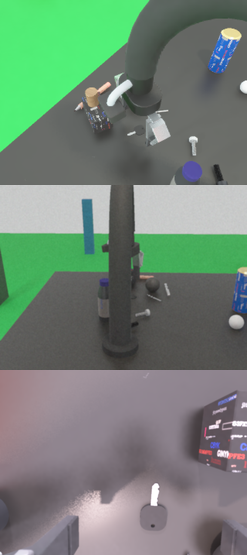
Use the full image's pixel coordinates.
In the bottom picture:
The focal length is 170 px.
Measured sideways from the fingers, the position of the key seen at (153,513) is 0.6 cm right.
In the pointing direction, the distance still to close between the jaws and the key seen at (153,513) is 4.5 cm.
